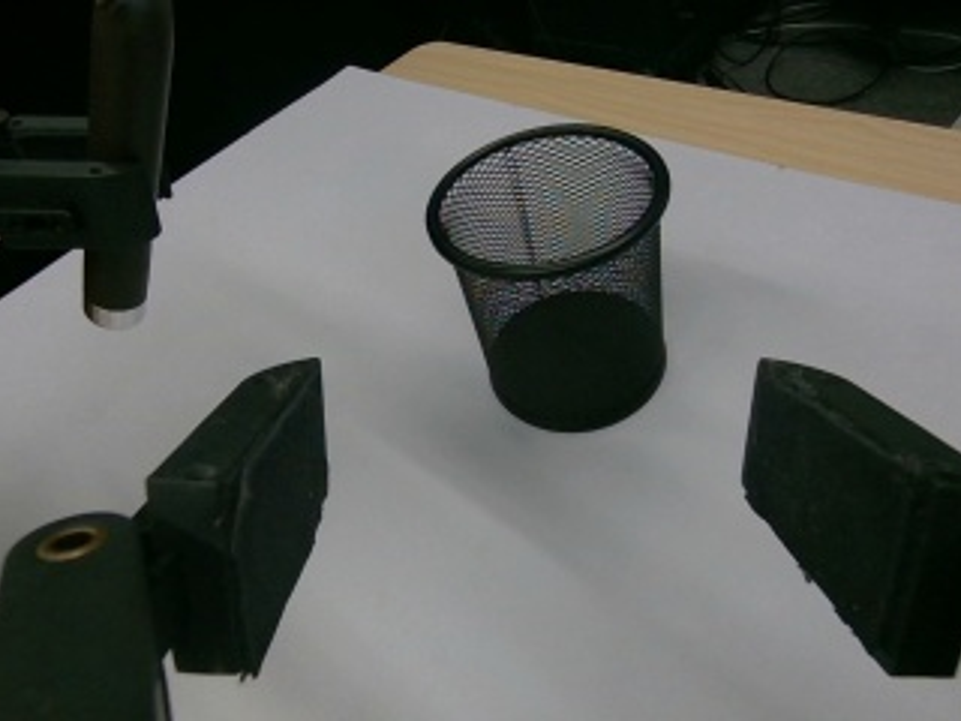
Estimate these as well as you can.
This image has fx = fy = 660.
[request] how long is the cup near (548, 202)
[reply] about 12.6 cm
[request] Please report the distance between the lens and the cup near (548, 202).
[reply] about 29.1 cm
[request] Estimate the cup near (548, 202)'s real width, not how big it looks in the image.
[reply] about 7.4 cm
